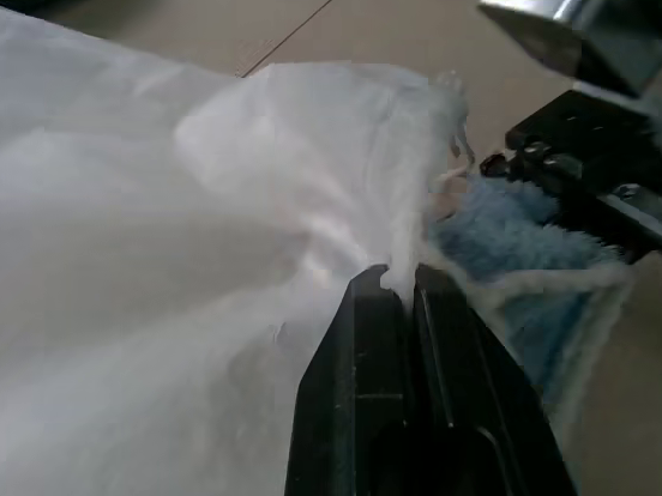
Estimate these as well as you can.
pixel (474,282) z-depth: 0.101 metres.
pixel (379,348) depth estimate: 0.065 metres.
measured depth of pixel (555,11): 0.100 metres.
